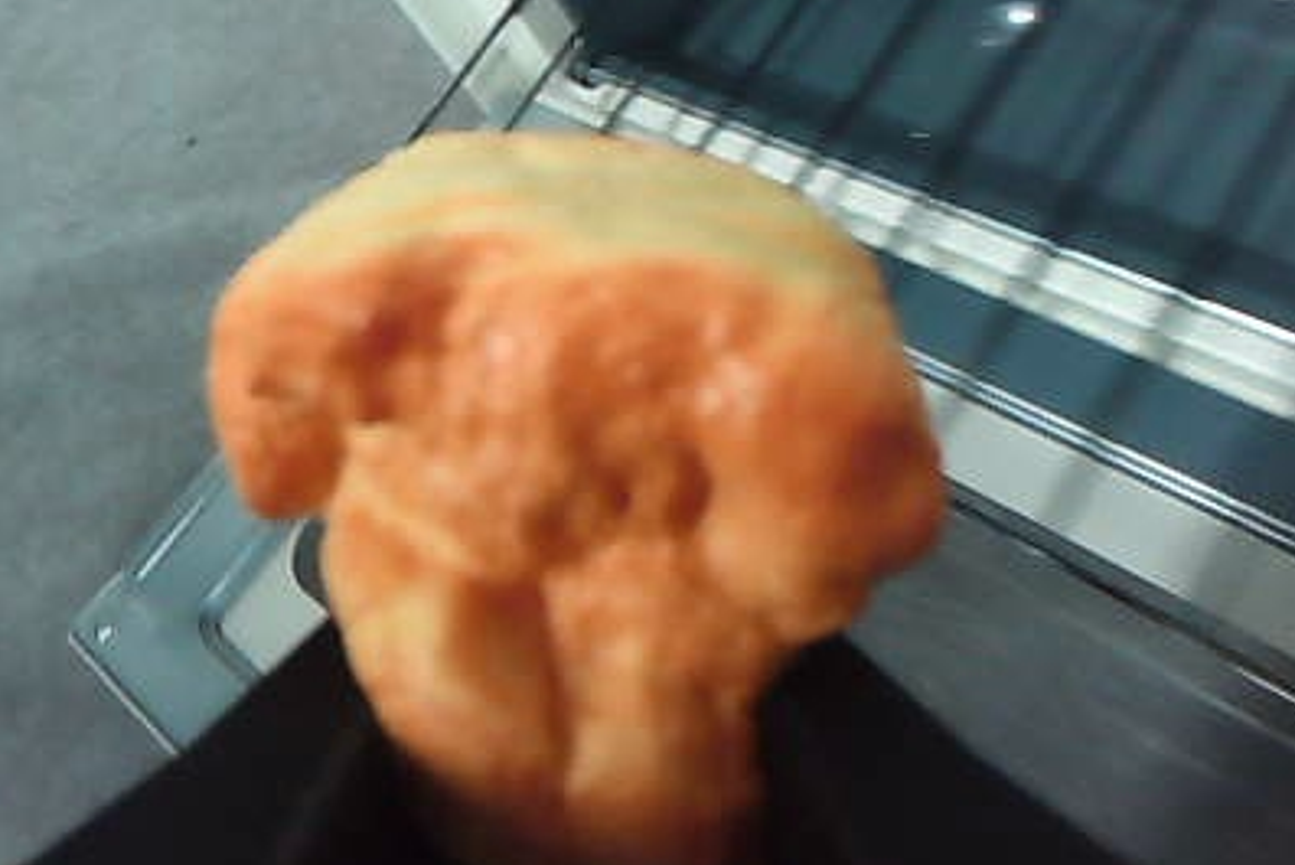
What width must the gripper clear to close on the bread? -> 3.8 cm
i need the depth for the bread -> 8.3 cm
